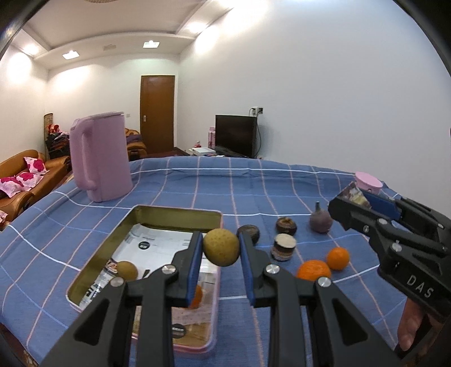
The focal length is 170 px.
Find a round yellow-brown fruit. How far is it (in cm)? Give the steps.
Pixel: (221, 245)
Opposite edges: (221, 228), (221, 266)
Span in the image = 266 - 228 = 38 px
True span ≈ 2.6 cm
Depth = focal length · true span / span in the image = 170 · 2.6 / 38 = 11.6 cm
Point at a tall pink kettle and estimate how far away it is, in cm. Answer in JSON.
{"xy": [99, 155], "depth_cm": 32.0}
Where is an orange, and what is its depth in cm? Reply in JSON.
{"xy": [312, 269], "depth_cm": 17.2}
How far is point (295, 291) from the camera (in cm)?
6.1
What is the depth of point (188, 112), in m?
3.376
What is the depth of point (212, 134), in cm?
236.5
